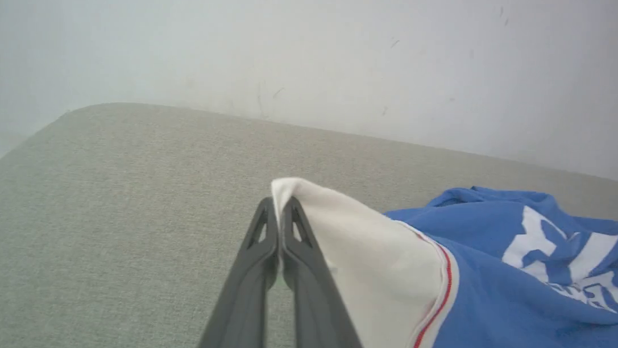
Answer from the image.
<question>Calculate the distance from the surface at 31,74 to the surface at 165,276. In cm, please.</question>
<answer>65.9 cm</answer>
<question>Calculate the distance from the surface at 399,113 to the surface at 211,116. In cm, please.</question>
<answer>38.8 cm</answer>
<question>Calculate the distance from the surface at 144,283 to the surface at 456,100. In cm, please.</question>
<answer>62.1 cm</answer>
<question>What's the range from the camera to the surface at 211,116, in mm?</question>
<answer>443 mm</answer>
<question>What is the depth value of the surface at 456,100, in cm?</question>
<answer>59.4 cm</answer>
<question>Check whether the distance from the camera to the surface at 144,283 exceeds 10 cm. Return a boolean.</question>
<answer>true</answer>
